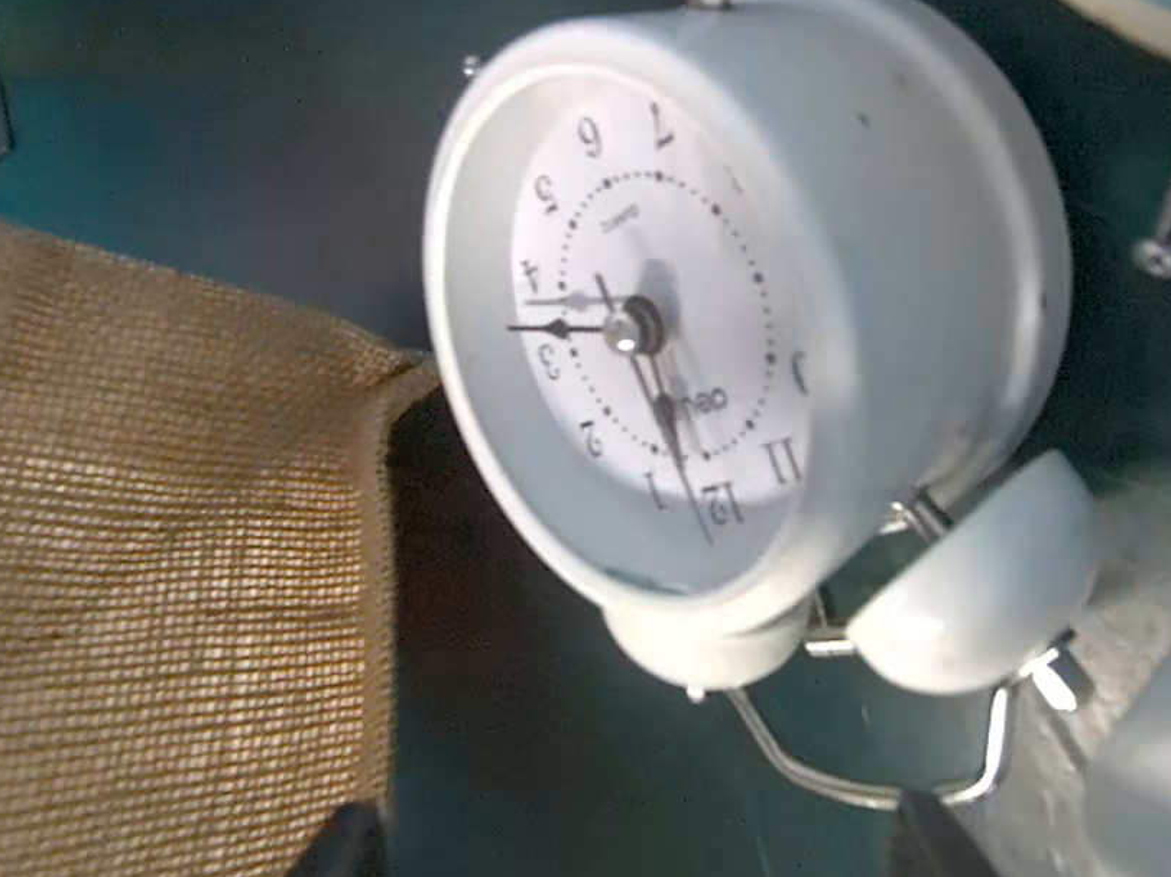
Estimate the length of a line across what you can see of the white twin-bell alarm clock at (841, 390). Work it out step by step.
Physical size: about 9.2 cm
Endpoints: (501, 50), (1072, 620)
Size in the image = sqrt((1072 - 501)^2 + (620 - 50)^2) = 807 px
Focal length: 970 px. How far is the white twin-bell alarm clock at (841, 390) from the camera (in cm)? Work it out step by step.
Distance = focal length * physical size / size in the image = 970 * 9.2 / 807 = 11.1 cm
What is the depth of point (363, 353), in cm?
22.3
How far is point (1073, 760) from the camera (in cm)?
14.2
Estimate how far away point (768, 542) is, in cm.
11.4
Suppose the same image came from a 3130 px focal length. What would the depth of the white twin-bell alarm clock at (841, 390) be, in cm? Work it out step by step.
Distance = focal length * physical size / size in the image = 3130 * 9.2 / 807 = 35.7 cm
